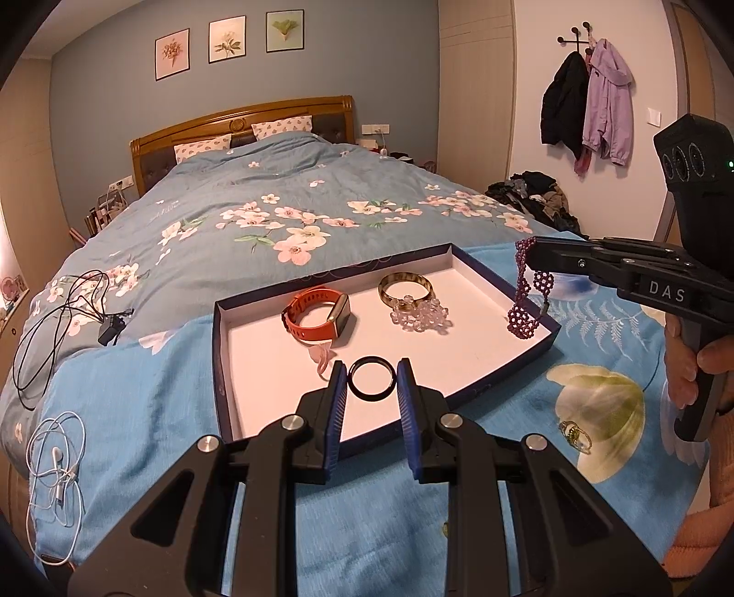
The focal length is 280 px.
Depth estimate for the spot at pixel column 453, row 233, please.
65.3 cm
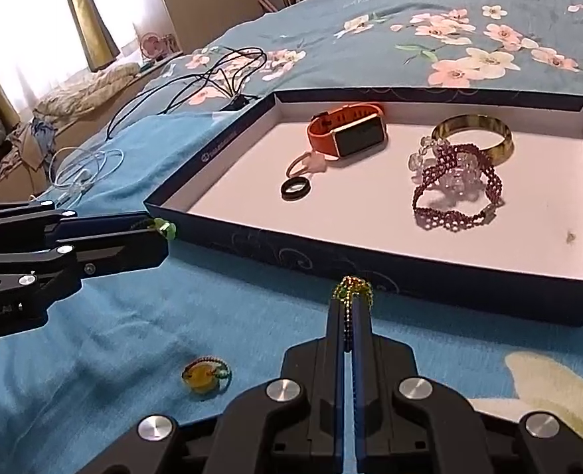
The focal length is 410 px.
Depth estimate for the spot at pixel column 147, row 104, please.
97.3 cm
